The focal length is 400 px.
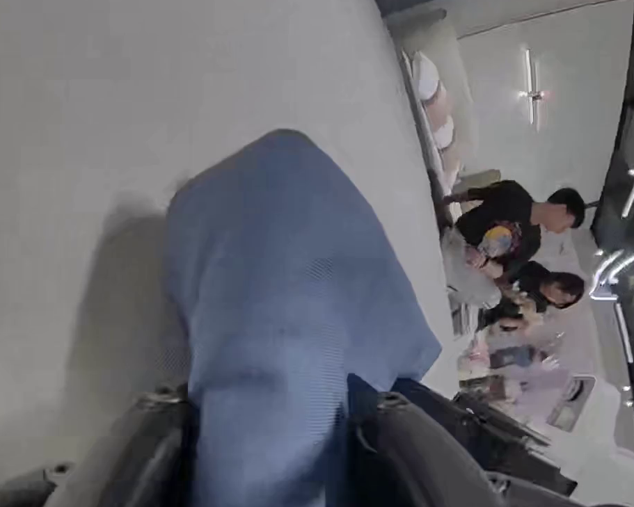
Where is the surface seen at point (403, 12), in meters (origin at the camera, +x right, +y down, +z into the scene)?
(0.724, -1.902, 2.731)

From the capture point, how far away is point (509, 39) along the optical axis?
9.413 feet

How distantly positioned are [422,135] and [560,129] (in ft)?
8.83

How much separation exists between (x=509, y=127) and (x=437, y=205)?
2.55m

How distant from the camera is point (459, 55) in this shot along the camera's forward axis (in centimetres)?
290.1

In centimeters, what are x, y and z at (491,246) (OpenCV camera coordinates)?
(87.3, -2.1, 186.7)

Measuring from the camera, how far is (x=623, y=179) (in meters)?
4.27

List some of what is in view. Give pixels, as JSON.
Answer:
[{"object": "blue shirt", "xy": [286, 280]}]

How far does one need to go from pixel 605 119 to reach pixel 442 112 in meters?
2.42

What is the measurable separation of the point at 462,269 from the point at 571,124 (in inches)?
131.45

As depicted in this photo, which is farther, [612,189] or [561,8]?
[612,189]

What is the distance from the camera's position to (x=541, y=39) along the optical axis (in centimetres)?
282.8

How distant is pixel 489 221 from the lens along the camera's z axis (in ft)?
6.25

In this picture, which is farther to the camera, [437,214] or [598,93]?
[598,93]

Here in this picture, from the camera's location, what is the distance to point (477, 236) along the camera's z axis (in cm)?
190.0

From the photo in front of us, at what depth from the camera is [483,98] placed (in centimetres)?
349.1

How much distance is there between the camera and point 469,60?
3.10 metres
